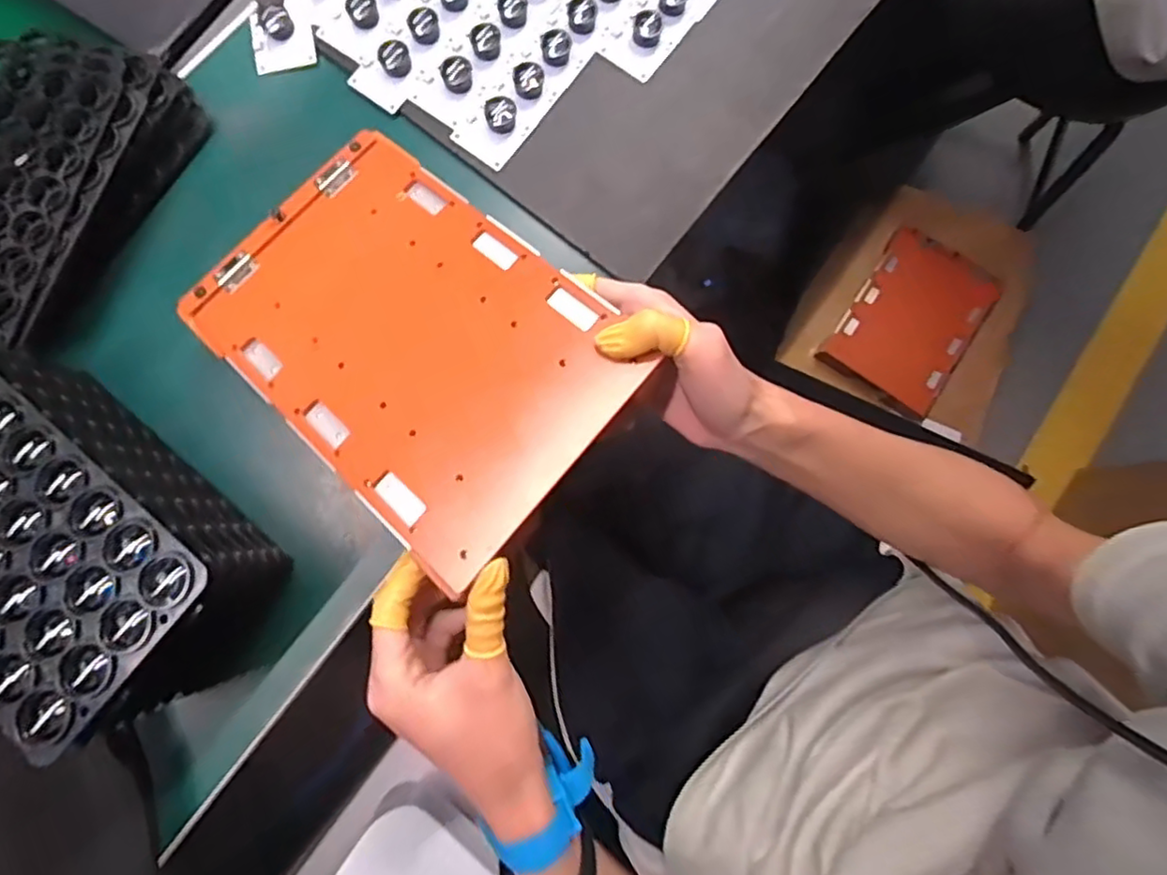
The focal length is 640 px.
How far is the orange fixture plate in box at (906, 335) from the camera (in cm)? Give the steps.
Edges: (956, 252), (869, 386)
Physical size: about 23.6 cm
Size in pixels = sqrt((956 - 869)^2 + (386 - 252)^2) = 160 px
Distance from the camera = focal length * physical size / size in pixels = 640 * 23.6 / 160 = 94.4 cm
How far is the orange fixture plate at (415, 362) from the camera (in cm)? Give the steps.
Edges: (283, 199), (557, 480)
Physical size: about 22.3 cm
Size in pixels = sqrt((557 - 283)^2 + (480 - 199)^2) = 392 px
Distance from the camera = focal length * physical size / size in pixels = 640 * 22.3 / 392 = 36.4 cm
